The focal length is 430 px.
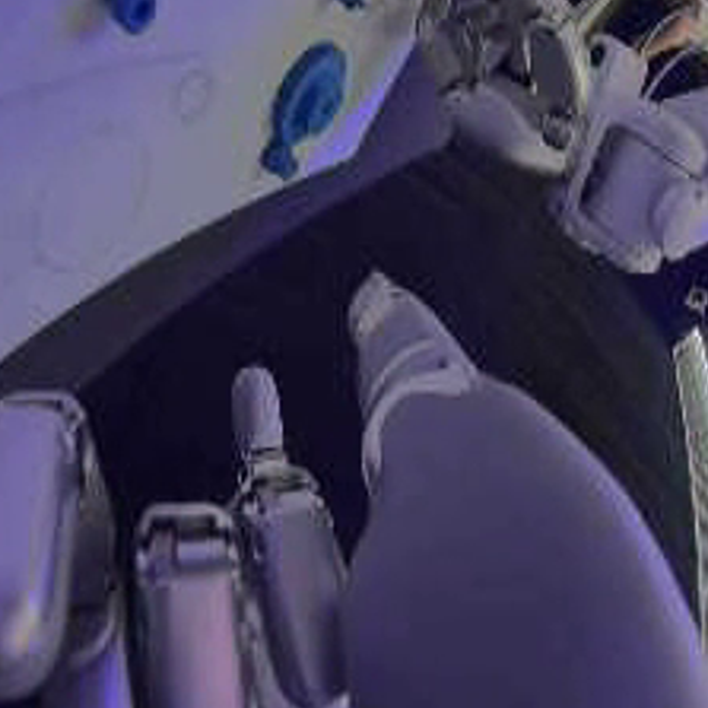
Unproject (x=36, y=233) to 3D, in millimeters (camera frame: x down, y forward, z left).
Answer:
(-48, 157, 136)

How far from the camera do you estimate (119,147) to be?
6.86 inches

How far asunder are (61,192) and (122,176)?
3.4cm

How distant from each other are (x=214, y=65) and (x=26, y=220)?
0.10 meters

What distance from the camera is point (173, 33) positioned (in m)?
0.16

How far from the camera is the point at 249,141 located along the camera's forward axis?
0.869ft

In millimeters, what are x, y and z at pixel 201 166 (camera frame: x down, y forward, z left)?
(-91, 241, 89)

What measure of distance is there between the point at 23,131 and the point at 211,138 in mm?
117

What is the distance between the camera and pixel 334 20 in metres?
0.25

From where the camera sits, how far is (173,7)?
0.15 metres

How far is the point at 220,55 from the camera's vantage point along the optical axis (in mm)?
191

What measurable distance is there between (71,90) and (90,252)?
0.266 ft

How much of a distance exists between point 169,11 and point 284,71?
0.10 metres

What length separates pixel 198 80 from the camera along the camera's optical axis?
191 millimetres

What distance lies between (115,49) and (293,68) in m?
0.13

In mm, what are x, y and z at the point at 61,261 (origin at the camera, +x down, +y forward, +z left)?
(-41, 182, 140)

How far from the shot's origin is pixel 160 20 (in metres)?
0.15

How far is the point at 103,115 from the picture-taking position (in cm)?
15.4
